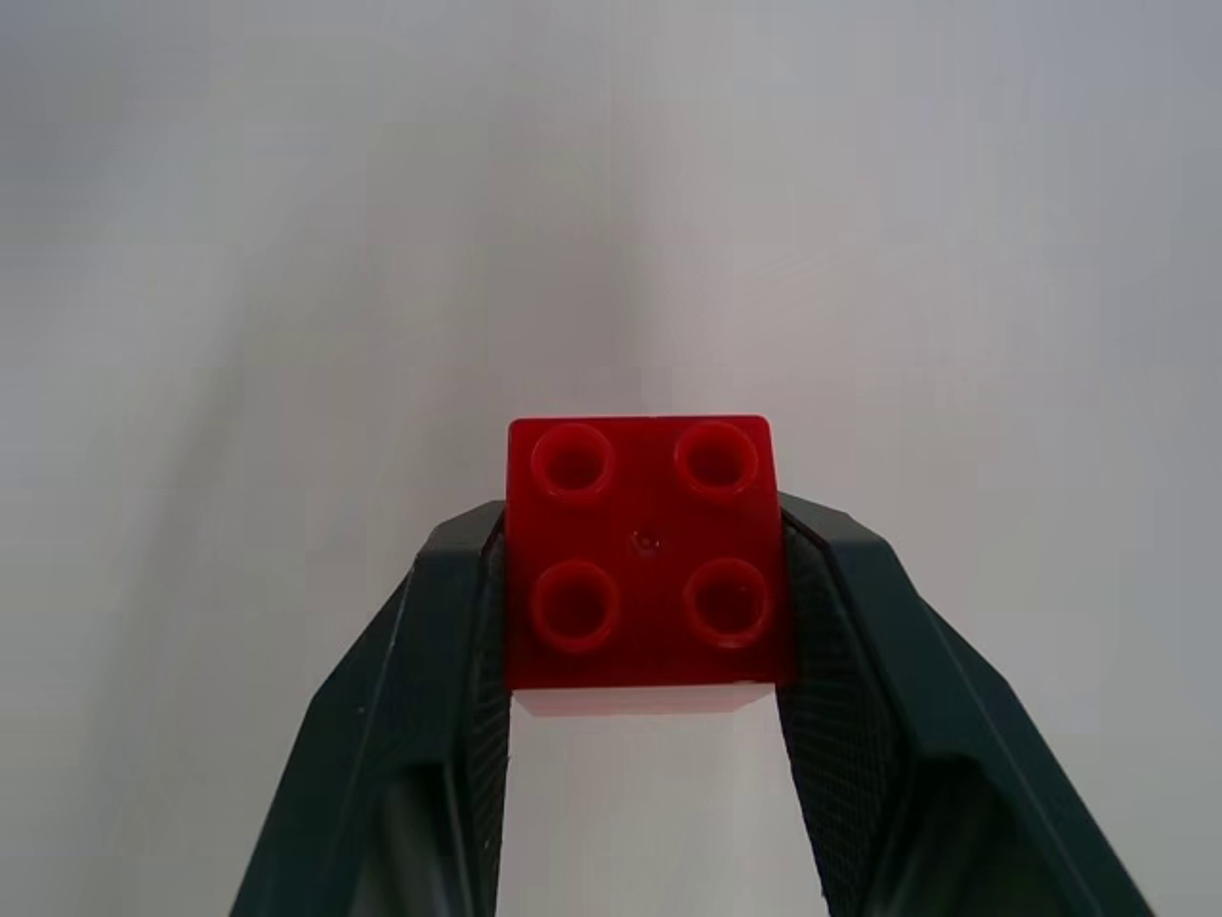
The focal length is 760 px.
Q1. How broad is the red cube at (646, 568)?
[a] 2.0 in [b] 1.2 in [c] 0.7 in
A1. b

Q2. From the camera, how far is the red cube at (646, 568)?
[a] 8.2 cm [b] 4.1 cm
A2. a

